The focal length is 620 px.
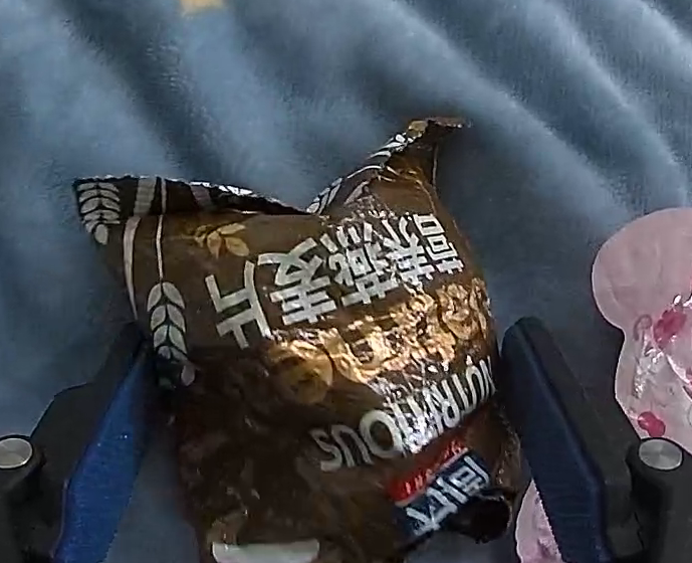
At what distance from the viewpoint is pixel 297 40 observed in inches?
5.25

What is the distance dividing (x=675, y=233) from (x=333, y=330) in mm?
85

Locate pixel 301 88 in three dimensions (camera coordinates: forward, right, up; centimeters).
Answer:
(13.1, -1.0, 4.2)

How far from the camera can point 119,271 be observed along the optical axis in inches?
4.08

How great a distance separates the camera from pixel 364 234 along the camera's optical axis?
0.103 m

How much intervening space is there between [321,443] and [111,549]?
50mm

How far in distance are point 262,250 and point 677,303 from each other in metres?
0.095

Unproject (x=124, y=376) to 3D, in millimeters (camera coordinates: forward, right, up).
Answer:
(95, -35, -16)

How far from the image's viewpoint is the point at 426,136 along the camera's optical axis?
12.6cm

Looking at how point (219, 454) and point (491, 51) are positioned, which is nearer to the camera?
point (219, 454)

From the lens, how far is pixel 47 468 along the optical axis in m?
0.075

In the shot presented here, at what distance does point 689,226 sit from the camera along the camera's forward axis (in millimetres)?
128

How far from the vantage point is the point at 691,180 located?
146mm

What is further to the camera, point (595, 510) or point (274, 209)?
point (274, 209)

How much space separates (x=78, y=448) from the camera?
0.258 feet

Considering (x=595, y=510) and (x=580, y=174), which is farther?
(x=580, y=174)

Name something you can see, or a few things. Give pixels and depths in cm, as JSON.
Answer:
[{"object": "brown snack bag", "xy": [318, 398], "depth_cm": 9.2}]

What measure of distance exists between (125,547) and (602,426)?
0.087 metres
